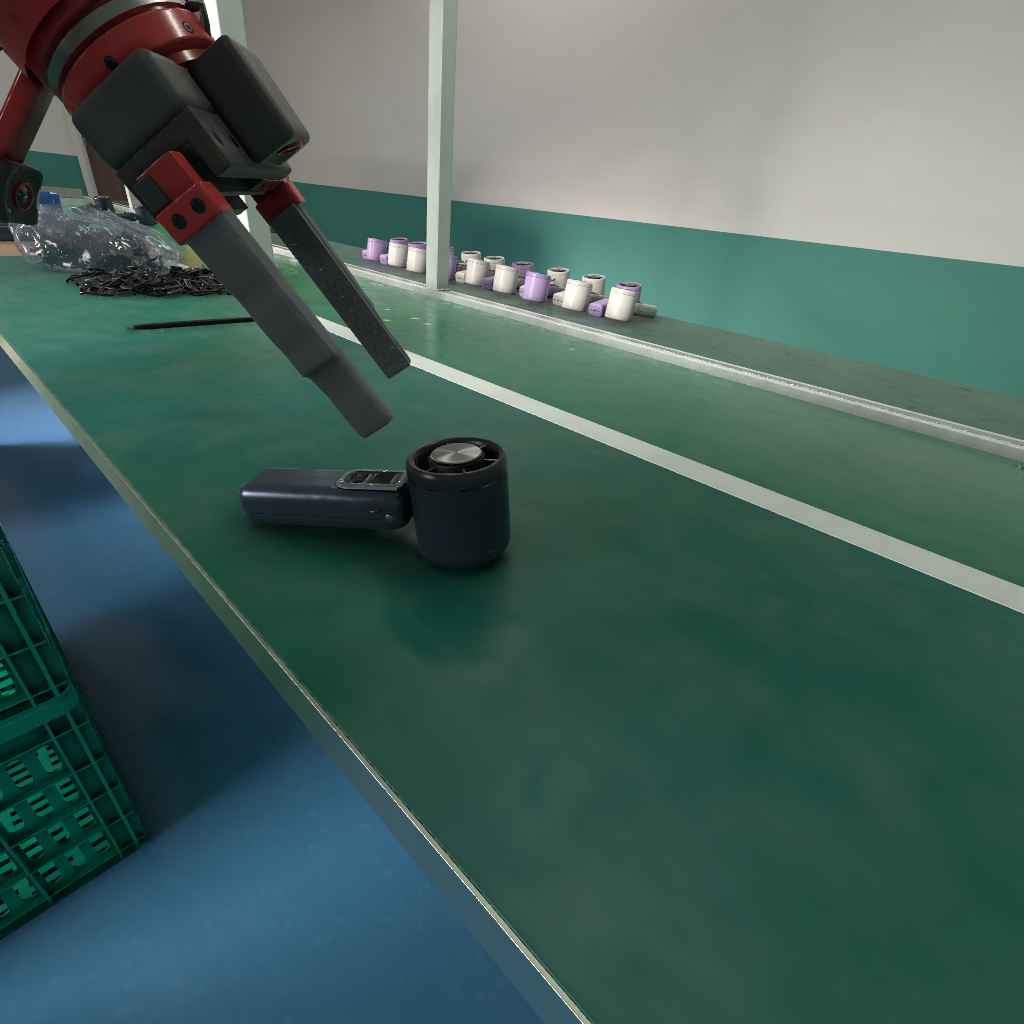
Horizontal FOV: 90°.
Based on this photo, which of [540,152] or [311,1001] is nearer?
[311,1001]

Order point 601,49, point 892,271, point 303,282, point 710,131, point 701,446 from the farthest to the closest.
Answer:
point 601,49
point 710,131
point 892,271
point 303,282
point 701,446

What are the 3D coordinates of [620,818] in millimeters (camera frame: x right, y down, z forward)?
(40, 112, 185)

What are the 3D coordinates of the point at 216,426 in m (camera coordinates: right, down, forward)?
(-0.255, -0.074, 0.437)

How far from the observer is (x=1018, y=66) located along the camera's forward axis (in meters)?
1.380

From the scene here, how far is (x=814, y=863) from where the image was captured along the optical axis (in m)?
0.179

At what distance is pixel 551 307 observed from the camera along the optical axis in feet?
3.835

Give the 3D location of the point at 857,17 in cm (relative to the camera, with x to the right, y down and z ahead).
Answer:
(106.0, -151.7, 155.5)

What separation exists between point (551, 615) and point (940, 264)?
2.066 meters

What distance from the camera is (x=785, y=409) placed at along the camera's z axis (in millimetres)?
672

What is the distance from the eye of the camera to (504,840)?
175 mm

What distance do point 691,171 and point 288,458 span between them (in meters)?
2.238

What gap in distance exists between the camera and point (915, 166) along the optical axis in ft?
5.163

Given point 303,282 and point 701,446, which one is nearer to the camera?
point 701,446

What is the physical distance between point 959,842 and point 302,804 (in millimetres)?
970

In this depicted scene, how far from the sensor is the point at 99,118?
17.8 cm

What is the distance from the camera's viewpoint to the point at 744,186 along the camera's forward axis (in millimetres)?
1893

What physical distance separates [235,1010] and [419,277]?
4.859ft

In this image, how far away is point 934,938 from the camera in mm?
163

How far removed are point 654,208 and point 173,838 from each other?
2.513m

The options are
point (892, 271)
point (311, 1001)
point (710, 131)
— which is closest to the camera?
point (311, 1001)

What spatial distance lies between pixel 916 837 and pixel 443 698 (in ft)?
0.621

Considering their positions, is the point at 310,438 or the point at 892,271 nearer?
the point at 310,438
